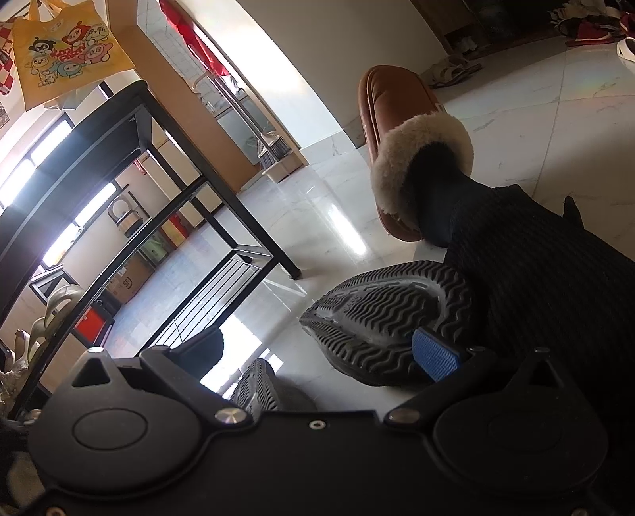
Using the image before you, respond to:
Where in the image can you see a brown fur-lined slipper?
[400,131]

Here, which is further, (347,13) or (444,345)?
(347,13)

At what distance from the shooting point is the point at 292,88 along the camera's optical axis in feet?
3.400

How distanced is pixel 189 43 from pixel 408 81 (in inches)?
55.98

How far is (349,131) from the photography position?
1.063m

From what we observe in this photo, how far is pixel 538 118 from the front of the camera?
0.441 m

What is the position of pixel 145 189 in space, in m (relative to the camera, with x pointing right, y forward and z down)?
(-1.833, 2.696, -0.767)

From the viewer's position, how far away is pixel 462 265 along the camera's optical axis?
8.33 inches

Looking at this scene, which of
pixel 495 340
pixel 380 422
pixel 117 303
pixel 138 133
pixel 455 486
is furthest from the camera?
pixel 117 303

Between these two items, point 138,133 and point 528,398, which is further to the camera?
point 138,133

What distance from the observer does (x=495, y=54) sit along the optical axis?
46.25 inches

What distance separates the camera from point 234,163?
2577mm

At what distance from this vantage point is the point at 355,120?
1.067 m

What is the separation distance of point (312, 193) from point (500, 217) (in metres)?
0.800

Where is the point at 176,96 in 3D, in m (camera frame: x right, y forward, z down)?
(-1.318, 2.196, -1.535)

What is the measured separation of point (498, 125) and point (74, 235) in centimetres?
340.6

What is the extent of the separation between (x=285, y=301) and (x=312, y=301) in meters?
0.070

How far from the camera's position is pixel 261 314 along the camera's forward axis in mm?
536
